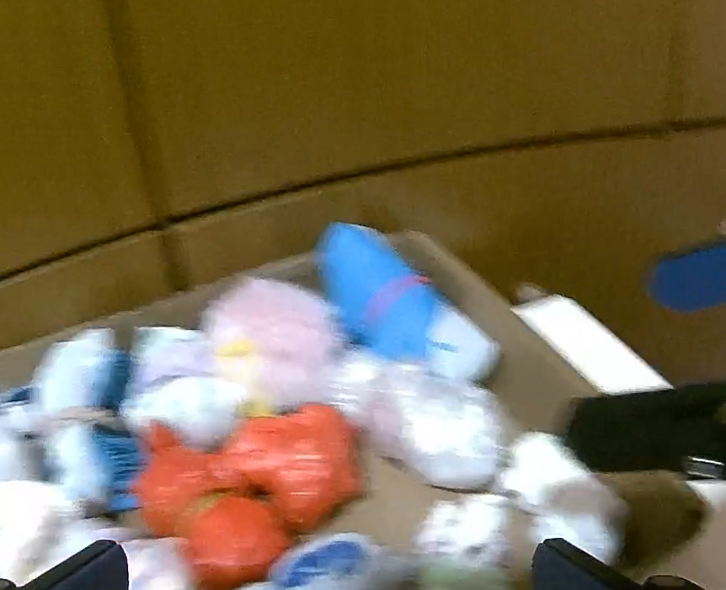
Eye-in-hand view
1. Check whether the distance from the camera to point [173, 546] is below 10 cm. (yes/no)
No.
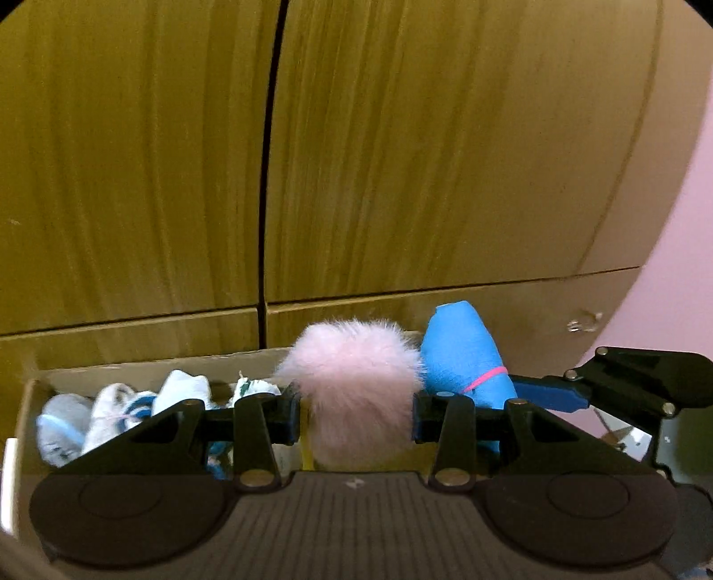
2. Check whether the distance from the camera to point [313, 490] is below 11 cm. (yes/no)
Yes.
